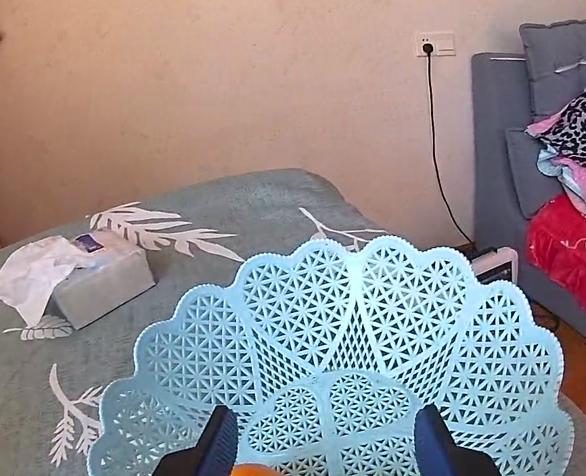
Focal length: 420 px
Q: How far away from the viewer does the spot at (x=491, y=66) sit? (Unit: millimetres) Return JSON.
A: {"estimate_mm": 1331}
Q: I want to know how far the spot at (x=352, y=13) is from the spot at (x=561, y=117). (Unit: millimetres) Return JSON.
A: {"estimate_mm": 794}
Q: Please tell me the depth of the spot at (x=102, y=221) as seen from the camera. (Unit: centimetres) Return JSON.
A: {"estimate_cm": 52.2}
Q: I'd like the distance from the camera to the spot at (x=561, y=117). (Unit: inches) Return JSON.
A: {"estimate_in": 47.7}
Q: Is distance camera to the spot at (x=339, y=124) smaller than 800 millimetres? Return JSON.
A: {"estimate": false}
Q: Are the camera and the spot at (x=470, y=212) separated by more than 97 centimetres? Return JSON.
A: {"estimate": true}
